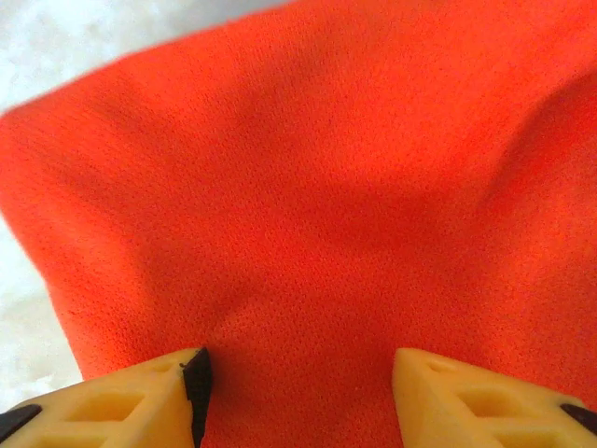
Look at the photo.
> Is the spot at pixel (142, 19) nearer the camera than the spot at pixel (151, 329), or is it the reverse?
The spot at pixel (151, 329) is nearer the lens.
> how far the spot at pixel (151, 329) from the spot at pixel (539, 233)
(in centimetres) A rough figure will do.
That's roughly 12 cm.
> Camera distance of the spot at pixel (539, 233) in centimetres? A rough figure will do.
Its depth is about 11 cm.
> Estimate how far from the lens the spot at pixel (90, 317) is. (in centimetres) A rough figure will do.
Close to 10 cm.
